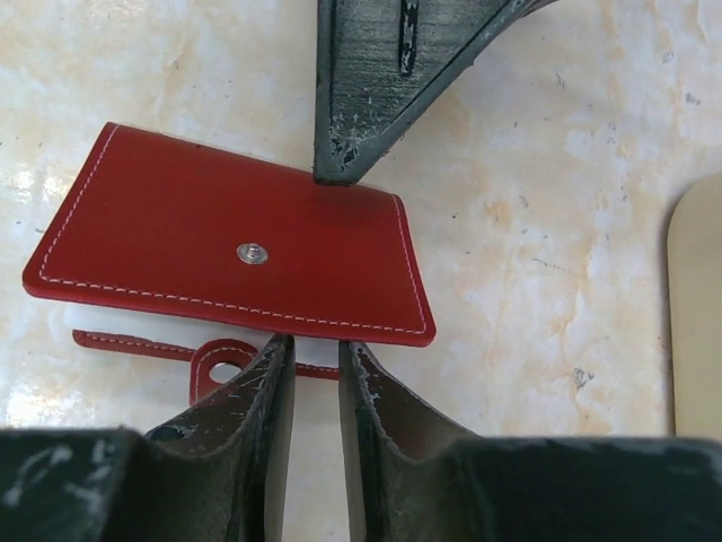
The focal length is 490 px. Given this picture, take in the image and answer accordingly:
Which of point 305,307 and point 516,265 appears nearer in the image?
point 305,307

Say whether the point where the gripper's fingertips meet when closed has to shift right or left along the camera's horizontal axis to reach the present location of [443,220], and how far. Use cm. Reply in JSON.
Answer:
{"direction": "right", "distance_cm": 4.9}

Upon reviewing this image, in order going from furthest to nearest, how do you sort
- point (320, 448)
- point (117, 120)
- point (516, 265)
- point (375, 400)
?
1. point (516, 265)
2. point (320, 448)
3. point (117, 120)
4. point (375, 400)

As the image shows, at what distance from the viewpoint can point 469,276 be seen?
21.6cm

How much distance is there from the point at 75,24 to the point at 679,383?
0.301m

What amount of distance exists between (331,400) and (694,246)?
0.181 m

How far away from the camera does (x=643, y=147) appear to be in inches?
9.80

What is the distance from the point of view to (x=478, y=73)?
0.717 feet

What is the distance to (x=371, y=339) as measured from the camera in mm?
137

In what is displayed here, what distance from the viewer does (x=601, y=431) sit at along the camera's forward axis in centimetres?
23.9

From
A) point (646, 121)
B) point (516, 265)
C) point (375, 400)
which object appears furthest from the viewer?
point (646, 121)

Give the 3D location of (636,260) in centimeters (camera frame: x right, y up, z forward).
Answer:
(13.5, 0.5, 24.7)

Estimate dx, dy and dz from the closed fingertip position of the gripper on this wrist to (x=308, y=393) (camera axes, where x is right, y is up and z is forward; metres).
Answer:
(-0.007, -0.027, 0.044)

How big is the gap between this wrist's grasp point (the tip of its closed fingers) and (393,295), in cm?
2.7

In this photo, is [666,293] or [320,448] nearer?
[320,448]

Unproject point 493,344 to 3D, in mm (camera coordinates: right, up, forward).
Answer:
(58, -33, 220)

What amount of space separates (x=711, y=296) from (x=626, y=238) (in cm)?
4.3

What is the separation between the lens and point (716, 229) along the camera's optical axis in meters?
0.224

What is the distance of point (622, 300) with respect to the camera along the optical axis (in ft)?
0.800

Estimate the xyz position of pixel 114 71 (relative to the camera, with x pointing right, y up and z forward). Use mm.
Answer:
(-89, 72, 169)

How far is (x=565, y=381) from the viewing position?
0.232 m

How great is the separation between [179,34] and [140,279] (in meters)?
0.106

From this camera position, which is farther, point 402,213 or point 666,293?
point 666,293

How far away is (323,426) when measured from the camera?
0.194 m

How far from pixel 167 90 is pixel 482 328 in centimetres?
16.0

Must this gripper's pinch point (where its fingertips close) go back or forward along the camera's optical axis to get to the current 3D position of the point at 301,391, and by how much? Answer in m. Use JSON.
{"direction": "forward", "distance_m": 0.043}

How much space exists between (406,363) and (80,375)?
4.90 inches
